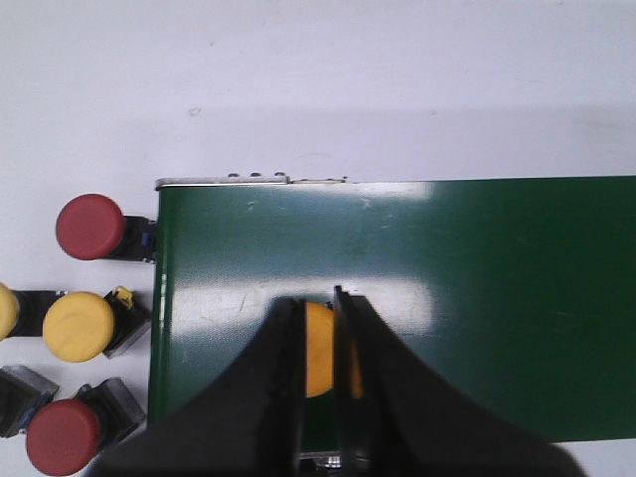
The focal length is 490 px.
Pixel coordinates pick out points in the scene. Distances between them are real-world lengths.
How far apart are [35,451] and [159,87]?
247mm

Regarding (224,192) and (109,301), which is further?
(109,301)

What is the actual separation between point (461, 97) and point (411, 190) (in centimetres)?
12.3

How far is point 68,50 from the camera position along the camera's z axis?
1.218 ft

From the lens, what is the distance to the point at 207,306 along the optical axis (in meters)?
0.273

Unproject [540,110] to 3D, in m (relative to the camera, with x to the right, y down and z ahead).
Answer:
(0.165, -0.079, 0.367)

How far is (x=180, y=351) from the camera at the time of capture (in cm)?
26.9

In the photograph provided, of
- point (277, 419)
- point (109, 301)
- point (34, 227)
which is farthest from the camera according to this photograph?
point (34, 227)

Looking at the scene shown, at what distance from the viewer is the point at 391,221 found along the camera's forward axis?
0.928 feet

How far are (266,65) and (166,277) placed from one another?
0.601ft

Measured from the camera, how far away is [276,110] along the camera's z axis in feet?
1.198

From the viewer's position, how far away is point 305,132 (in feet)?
1.190

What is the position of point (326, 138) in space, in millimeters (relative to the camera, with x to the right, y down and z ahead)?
(6, -58, 362)

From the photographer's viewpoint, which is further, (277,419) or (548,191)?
(548,191)

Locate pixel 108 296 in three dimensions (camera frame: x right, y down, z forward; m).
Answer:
(-0.132, 0.050, 0.308)

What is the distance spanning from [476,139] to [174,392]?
26.6 centimetres

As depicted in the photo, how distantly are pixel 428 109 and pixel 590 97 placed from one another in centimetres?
12.2

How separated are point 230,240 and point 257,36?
18.0 centimetres

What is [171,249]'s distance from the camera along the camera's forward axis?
0.912 ft

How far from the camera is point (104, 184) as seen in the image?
0.354 metres

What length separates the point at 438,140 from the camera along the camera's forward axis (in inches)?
14.27

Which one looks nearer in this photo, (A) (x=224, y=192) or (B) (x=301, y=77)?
(A) (x=224, y=192)

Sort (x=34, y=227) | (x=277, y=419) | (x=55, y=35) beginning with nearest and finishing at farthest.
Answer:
(x=277, y=419) < (x=34, y=227) < (x=55, y=35)
